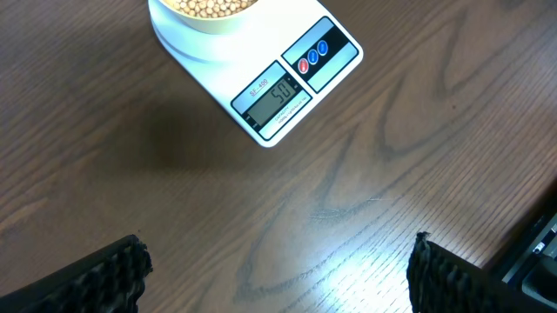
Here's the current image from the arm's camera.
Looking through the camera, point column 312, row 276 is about 29 cm away.
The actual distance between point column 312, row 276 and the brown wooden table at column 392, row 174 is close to 14 cm.
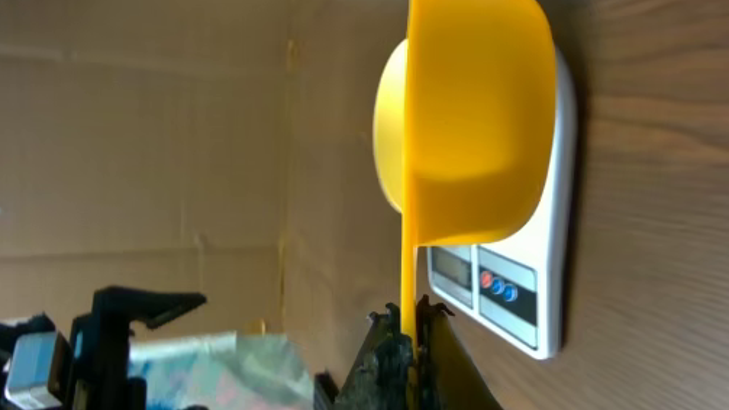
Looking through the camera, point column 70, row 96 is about 94 cm away.
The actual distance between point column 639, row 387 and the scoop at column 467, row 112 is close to 23 cm.
